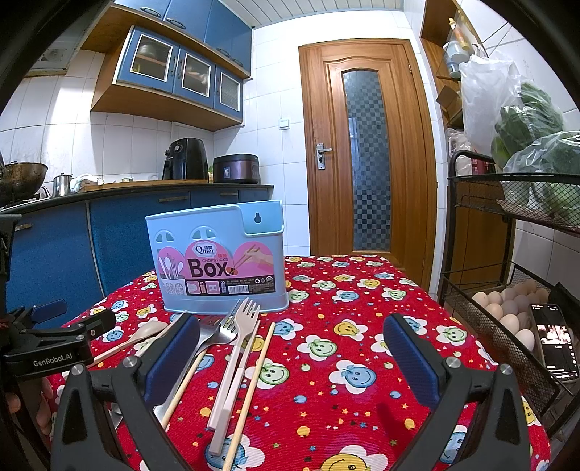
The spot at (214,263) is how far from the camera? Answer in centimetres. 26.8 cm
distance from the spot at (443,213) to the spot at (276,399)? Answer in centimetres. 149.9 cm
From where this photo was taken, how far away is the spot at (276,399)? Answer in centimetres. 14.6 cm
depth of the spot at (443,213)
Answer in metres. 1.189 m
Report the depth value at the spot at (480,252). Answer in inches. 25.8 in
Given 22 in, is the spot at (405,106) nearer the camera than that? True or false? false
